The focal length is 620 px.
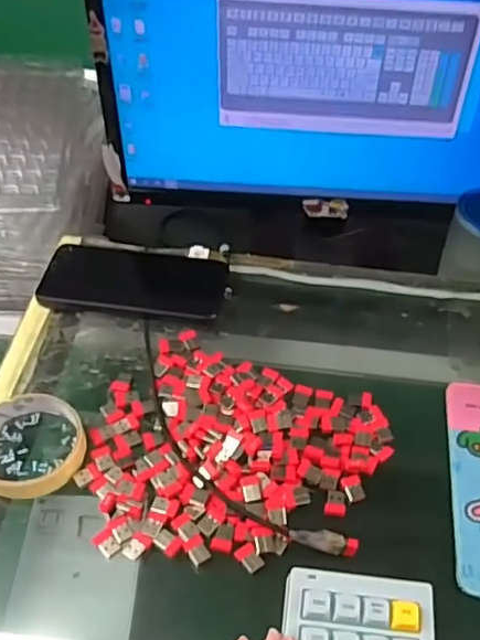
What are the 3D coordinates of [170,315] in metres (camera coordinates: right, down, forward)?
(-0.063, -0.002, 0.575)

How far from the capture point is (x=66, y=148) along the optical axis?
70.0 cm

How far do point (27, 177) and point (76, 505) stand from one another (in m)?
0.334

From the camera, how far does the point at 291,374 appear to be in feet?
1.758

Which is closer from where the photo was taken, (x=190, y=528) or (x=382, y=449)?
(x=190, y=528)

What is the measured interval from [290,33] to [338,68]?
0.057m

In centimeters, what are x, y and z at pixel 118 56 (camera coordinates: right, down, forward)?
(-11.9, -25.6, 67.7)

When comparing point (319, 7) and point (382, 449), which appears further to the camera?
point (319, 7)

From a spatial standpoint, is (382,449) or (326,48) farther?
(326,48)

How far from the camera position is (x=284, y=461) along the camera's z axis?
46.3cm

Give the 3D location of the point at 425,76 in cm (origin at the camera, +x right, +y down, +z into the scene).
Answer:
(18.9, -24.1, 66.3)

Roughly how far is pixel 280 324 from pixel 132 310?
0.138m

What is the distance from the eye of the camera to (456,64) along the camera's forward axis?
2.136 feet

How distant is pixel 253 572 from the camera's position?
16.06 inches

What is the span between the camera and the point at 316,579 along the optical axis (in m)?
0.387

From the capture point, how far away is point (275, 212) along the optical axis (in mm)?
850

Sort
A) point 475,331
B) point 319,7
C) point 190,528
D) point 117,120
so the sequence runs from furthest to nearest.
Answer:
point 117,120 → point 319,7 → point 475,331 → point 190,528

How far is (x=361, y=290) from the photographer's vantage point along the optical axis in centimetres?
60.8

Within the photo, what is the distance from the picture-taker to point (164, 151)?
742 mm

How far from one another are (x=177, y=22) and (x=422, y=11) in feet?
0.764

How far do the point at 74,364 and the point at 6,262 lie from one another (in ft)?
0.581

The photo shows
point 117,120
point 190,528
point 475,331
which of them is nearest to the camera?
point 190,528

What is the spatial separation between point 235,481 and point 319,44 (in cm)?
44.4
